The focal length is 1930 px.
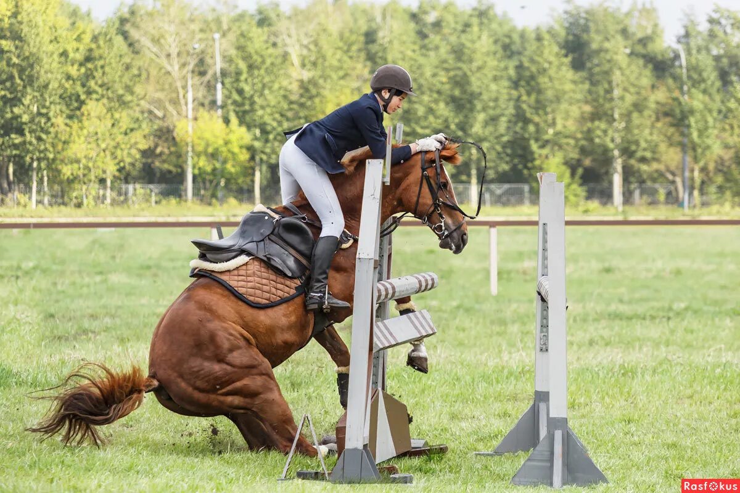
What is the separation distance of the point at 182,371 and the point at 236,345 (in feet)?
1.13

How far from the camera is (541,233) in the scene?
40.9 ft

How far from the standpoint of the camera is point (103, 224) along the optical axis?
39406 mm

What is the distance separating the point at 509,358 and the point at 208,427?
22.8 feet

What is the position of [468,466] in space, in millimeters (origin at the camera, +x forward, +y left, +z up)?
(11586, -589, -1321)

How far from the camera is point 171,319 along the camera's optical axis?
36.2ft

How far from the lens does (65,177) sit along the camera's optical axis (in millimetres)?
69812

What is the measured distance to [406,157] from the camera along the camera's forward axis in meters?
12.0

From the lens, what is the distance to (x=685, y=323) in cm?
2639

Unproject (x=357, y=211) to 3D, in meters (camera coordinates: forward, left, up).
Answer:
(12.15, 0.08, 0.22)

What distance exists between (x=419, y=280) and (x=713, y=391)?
554cm

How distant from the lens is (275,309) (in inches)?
446

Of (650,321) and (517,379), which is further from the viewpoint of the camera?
(650,321)

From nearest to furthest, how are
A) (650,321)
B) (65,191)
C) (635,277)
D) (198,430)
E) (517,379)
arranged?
1. (198,430)
2. (517,379)
3. (650,321)
4. (635,277)
5. (65,191)

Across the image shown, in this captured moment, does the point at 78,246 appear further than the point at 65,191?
No

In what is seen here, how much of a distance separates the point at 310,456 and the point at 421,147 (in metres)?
2.06

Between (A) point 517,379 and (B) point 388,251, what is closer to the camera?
(B) point 388,251

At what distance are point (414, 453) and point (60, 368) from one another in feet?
21.0

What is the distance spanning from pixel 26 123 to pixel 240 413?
54149mm

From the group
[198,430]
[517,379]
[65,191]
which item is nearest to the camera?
[198,430]

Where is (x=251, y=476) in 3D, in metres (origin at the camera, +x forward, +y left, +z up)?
(10.13, 0.62, -1.20)

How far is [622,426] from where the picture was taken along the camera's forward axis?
14.0m

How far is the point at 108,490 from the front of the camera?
856 cm
